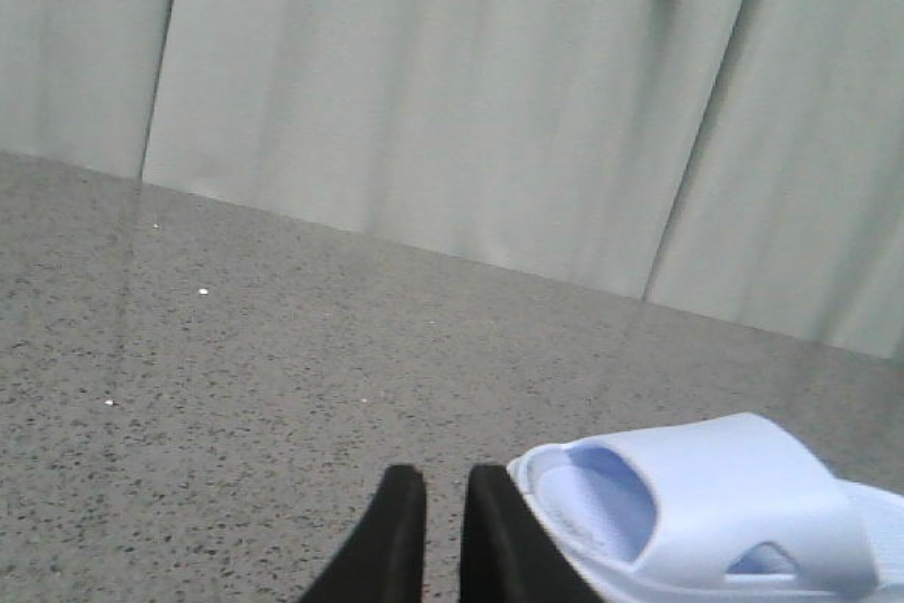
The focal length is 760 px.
For the jaws to reach the blue slippers seen at (727,528), they need to travel 0.103 meters to the right, 0.102 meters down and 0.134 meters forward.
